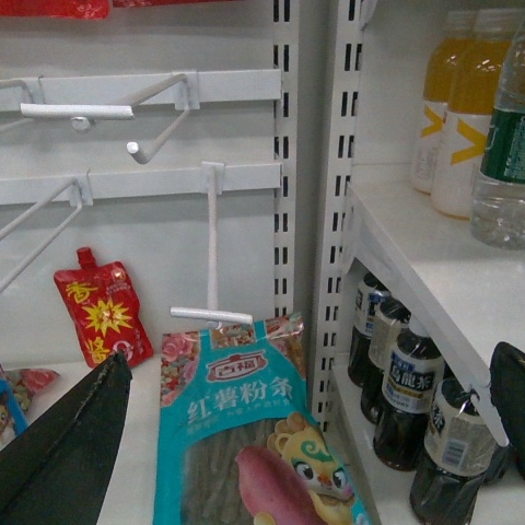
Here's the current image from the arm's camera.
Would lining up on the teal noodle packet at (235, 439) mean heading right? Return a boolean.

False

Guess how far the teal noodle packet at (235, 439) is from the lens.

44.6 centimeters

